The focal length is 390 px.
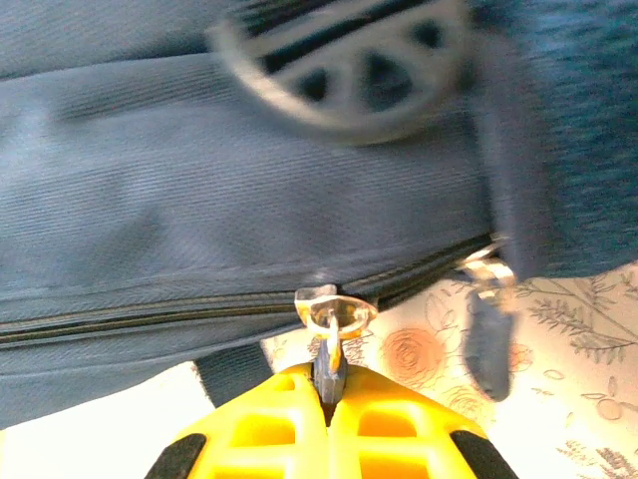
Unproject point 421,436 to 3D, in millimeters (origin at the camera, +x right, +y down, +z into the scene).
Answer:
(17, 33, 64)

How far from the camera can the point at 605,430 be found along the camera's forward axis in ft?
0.585

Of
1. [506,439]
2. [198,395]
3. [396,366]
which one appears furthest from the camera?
[198,395]

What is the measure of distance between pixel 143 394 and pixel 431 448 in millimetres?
298

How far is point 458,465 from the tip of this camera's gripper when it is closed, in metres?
0.043

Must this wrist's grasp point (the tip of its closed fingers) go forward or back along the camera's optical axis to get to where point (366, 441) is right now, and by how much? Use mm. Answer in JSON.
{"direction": "back", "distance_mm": 33}

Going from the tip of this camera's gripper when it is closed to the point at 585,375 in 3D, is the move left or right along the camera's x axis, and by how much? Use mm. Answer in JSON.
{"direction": "right", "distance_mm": 132}

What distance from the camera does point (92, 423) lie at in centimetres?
30.0

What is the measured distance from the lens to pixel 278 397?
0.074m

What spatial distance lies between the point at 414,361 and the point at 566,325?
0.281 feet

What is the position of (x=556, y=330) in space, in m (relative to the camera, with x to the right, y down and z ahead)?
(0.128, 0.050, 0.211)

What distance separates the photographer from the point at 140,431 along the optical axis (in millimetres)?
279

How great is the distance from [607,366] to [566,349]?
0.060ft

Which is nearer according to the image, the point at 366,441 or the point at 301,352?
the point at 366,441

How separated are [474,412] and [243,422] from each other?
0.176 meters

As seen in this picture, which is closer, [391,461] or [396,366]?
[391,461]

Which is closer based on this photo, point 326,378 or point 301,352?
point 326,378

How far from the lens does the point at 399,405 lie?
71mm

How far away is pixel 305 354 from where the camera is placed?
26.2 centimetres

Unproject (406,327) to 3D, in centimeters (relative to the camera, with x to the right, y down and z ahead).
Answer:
(5.3, 5.6, 24.7)

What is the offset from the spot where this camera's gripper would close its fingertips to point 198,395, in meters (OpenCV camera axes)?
(-0.089, 0.076, 0.184)

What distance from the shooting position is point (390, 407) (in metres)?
0.071

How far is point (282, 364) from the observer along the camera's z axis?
265 mm

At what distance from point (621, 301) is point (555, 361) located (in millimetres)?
49

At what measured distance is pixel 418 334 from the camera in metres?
0.241

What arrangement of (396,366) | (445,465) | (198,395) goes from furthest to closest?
(198,395)
(396,366)
(445,465)
